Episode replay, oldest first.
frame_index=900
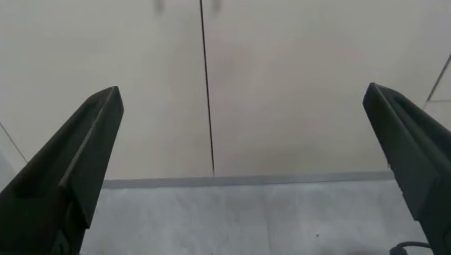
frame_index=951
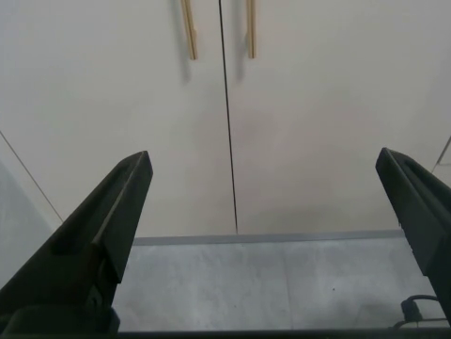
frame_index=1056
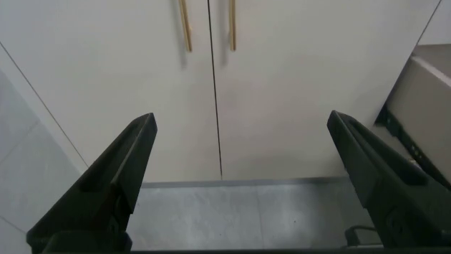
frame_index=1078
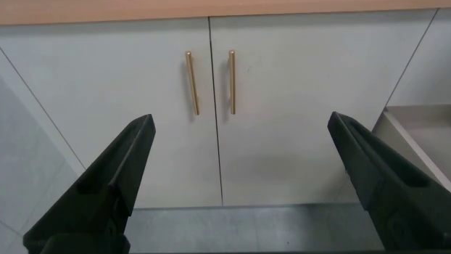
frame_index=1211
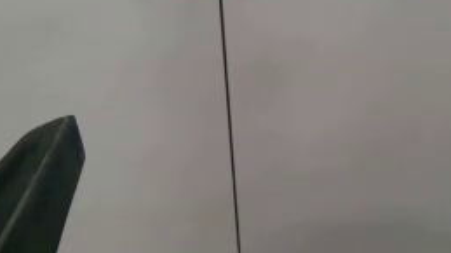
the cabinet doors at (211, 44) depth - 48.3 centimetres
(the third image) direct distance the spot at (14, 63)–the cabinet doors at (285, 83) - 52.0 centimetres
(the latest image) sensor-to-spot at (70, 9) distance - 46.3 centimetres
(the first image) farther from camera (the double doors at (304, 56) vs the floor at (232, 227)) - the floor
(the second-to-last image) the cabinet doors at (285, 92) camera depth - 49.7 centimetres
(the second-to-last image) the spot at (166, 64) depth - 44.0 centimetres
